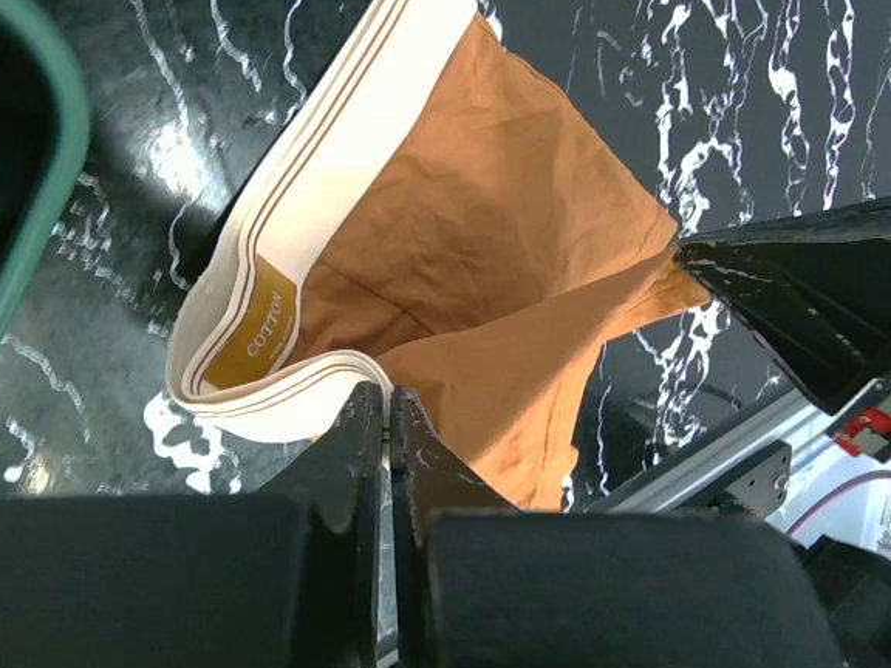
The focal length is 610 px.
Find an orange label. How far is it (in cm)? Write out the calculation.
Location: (260, 337)
Endpoints: (239, 323), (286, 345)
Apparent span = √((286 - 239)² + (345 - 323)²) = 52 px
Real span ≈ 2.0 cm
Depth = focal length × real span / apparent span = 610 × 2.0 / 52 = 23.5 cm
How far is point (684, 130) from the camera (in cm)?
33.4
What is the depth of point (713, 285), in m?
0.231
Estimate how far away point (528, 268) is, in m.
0.303
